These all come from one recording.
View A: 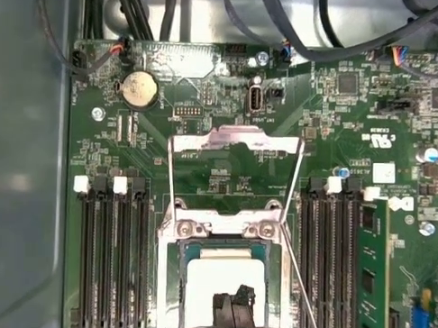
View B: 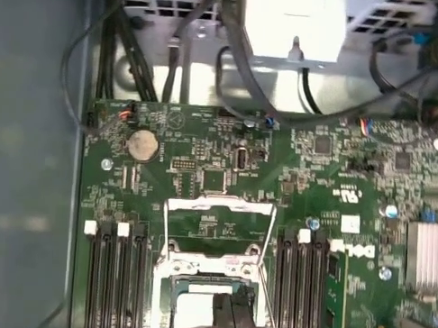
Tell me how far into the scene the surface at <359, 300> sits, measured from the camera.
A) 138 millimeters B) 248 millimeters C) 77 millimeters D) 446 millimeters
B
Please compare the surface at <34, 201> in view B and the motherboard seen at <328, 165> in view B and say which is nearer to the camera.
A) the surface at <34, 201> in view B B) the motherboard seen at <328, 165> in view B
A
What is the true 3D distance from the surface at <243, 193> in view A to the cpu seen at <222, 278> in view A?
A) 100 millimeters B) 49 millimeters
B
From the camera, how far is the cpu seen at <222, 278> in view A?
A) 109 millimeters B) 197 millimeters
B
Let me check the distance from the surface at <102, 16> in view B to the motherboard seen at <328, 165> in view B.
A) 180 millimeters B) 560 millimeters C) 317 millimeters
A
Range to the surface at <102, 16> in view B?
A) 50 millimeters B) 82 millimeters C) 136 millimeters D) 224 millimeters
D
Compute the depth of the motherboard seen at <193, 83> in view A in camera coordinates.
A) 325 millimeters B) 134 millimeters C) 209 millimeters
C
